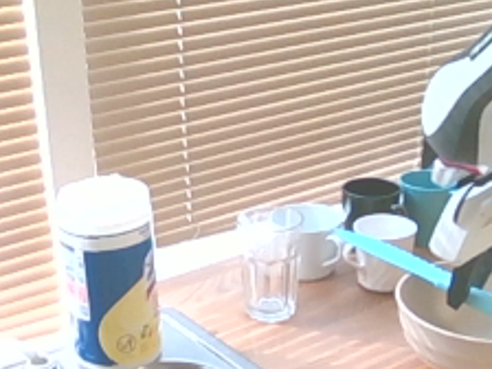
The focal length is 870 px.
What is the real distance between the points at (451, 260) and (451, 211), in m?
0.050
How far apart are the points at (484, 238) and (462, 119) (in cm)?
20.6
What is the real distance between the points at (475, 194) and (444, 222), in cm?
4.0
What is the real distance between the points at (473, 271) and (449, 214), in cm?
11.6
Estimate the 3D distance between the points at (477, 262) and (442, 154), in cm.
21.8
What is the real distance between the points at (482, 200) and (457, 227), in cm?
3.4
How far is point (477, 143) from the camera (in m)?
0.742
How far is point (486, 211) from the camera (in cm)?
85.3
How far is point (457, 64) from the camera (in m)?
0.737
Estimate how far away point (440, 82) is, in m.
0.754
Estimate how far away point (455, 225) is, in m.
0.857
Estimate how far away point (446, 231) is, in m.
0.865
